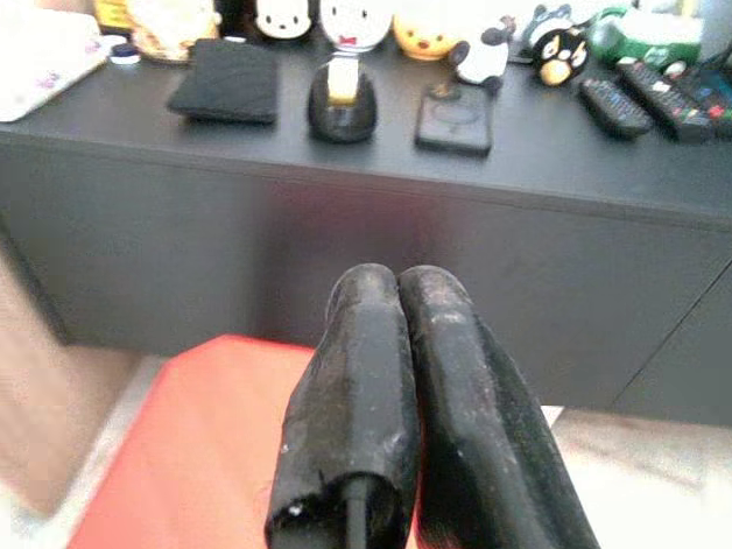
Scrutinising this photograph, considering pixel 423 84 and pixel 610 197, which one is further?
pixel 423 84

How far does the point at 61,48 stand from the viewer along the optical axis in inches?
19.49

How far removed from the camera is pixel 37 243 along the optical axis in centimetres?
52.5

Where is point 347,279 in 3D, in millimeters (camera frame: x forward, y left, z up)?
(86, 3, -1)

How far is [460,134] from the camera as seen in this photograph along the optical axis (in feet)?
1.509

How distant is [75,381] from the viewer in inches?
27.98

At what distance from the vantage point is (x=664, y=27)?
25.07 inches

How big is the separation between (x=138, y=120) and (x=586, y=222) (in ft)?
1.451

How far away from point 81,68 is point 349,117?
1.019 ft

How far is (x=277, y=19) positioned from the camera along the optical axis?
610 mm

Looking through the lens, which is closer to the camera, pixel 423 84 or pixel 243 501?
pixel 243 501

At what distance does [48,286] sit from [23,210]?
0.119m

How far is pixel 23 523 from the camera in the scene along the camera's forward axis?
71.1cm

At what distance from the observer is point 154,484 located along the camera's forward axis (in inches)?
14.24

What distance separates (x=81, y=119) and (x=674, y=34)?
74.2 cm

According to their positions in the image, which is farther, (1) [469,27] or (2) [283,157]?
(1) [469,27]

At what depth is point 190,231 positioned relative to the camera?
1.607 ft

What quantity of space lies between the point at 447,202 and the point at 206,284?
11.51 inches

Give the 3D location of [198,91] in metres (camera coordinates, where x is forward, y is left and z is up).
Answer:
(0.471, 0.170, 0.186)

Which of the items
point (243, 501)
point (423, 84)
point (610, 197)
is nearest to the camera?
point (243, 501)

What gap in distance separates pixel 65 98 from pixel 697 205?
0.621 meters

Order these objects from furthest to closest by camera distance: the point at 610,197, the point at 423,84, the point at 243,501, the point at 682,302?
the point at 423,84 → the point at 682,302 → the point at 610,197 → the point at 243,501

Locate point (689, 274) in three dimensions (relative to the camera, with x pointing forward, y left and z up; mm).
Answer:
(460, -317, 0)
